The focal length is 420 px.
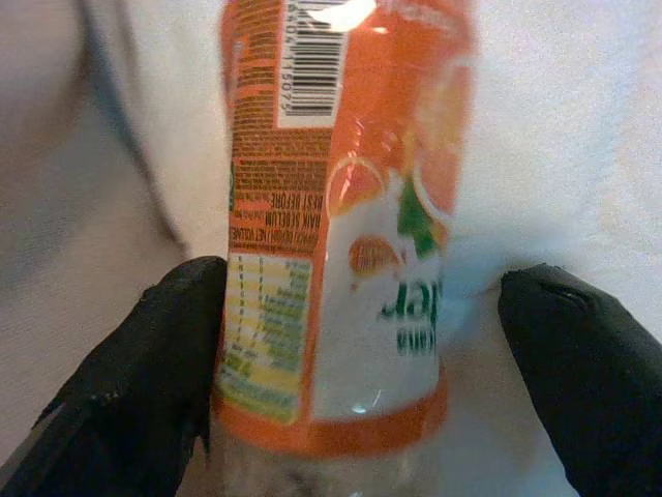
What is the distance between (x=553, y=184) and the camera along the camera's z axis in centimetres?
9.1

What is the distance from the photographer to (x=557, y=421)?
2.99 inches

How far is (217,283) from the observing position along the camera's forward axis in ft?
0.27

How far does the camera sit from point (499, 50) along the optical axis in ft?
0.30

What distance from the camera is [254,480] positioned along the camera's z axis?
0.08 metres

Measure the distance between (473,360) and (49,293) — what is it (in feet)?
0.38

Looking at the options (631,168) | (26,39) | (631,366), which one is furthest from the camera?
(26,39)

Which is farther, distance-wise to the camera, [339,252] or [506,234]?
[506,234]

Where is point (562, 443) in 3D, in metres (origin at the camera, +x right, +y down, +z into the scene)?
(0.040, 0.034, 0.075)

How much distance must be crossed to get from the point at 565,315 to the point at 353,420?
0.04 metres

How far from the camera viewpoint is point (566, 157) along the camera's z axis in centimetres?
9.0

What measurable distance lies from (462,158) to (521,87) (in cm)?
1.9

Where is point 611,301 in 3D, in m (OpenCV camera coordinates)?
(0.048, 0.009, 0.073)

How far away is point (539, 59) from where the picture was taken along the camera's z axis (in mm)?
90

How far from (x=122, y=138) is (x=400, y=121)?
13.5 centimetres

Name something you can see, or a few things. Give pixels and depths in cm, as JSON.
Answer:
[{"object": "bottle", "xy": [341, 216], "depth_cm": 6.8}]

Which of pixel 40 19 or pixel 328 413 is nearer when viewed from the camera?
pixel 328 413

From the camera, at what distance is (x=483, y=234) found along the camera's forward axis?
0.09 m
